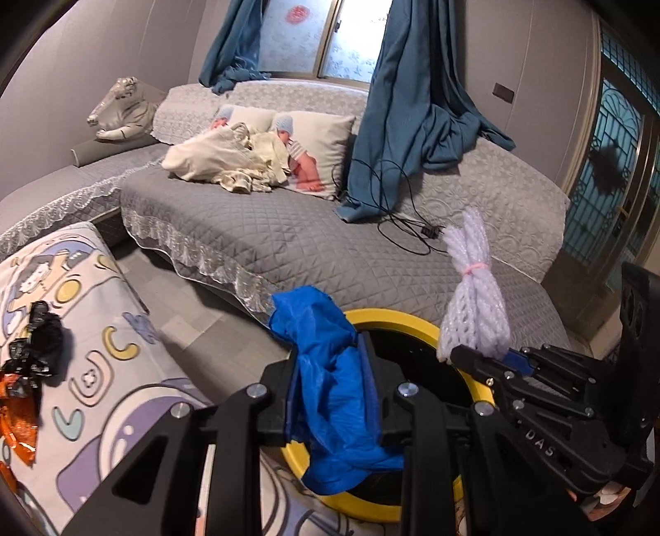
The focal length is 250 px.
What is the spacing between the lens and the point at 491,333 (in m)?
0.13

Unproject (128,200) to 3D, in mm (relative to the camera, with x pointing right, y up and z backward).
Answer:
(-912, 364, -830)

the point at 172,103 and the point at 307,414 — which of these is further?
the point at 172,103

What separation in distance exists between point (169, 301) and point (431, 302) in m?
0.98

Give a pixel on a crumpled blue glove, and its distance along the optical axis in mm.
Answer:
(330, 371), 101 mm

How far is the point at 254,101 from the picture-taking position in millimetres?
1105

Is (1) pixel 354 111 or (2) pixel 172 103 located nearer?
(1) pixel 354 111

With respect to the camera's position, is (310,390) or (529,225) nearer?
(310,390)

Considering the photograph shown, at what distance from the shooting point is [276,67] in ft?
4.48

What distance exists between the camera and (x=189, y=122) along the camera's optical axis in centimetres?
125.5

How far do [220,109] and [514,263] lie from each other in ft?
5.60

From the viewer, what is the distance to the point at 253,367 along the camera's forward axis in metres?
0.80

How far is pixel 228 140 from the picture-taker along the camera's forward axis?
0.83m

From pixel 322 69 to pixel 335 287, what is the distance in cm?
162.1

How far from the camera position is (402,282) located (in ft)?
1.96

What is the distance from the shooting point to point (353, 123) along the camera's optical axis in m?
0.92

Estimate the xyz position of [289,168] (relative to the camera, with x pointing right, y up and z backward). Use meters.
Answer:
(-0.166, 0.450, -0.941)

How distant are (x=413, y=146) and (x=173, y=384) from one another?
104.7 centimetres
